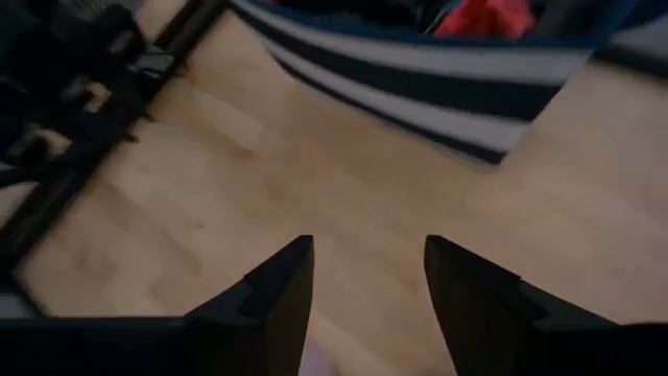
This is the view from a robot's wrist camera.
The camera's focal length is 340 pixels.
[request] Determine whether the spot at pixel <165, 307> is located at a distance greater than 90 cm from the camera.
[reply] no
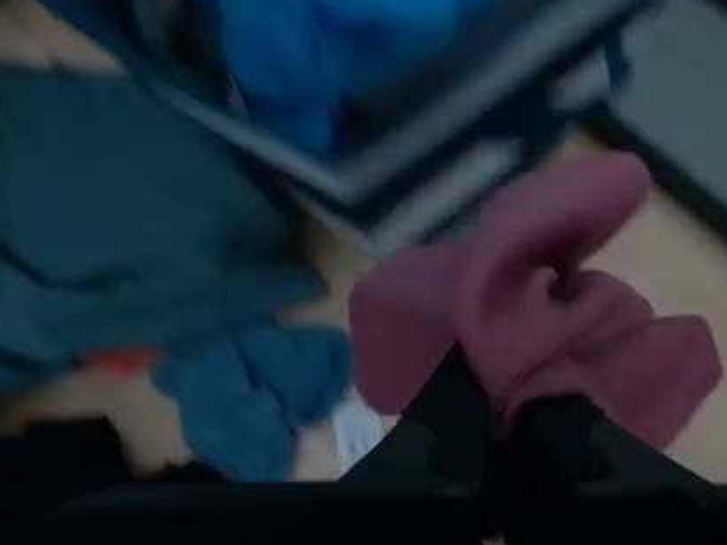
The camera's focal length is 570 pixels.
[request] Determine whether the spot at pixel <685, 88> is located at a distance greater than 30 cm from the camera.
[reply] yes
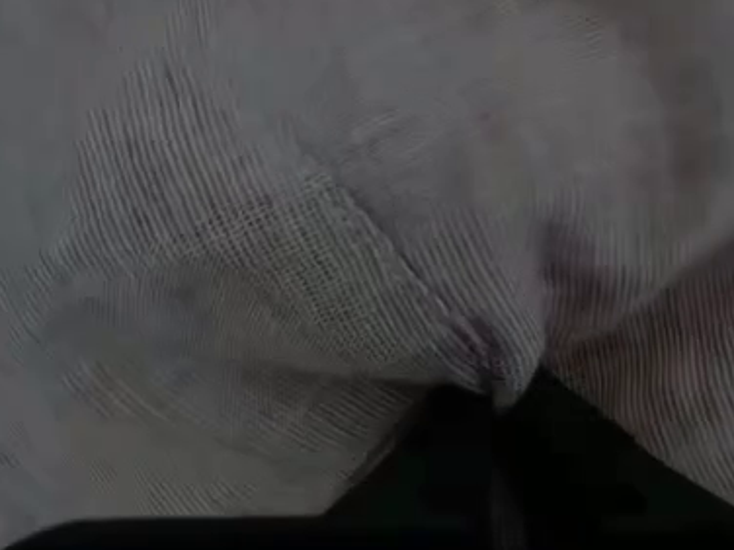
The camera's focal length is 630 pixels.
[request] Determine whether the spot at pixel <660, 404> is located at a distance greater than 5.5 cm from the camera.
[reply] yes
